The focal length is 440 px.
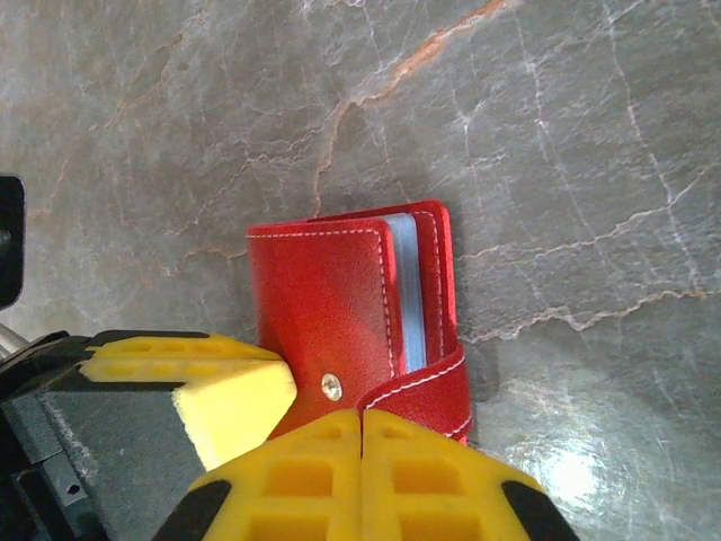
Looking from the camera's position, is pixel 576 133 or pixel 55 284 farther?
pixel 55 284

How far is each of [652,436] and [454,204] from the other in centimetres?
7.6

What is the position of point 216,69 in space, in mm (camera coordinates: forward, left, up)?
(193, 65, 87)

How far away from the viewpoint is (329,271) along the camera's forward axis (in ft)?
0.43

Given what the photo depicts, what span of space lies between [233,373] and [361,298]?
0.05m

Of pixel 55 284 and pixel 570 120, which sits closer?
pixel 570 120

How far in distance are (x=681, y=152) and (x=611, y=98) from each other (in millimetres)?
20

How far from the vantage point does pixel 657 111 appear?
0.315 feet

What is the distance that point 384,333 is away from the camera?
12.2 cm

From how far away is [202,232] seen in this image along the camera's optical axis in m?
0.21

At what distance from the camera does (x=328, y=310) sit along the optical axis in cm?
13.5

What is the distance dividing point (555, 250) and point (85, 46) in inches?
12.16

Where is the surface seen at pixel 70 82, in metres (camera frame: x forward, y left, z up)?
(0.293, 0.198, 0.124)

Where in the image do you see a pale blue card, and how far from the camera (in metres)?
(408, 287), 0.124 metres

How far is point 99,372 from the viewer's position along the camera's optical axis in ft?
0.43

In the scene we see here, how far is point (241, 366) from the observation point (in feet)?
0.46

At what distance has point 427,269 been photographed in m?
0.13
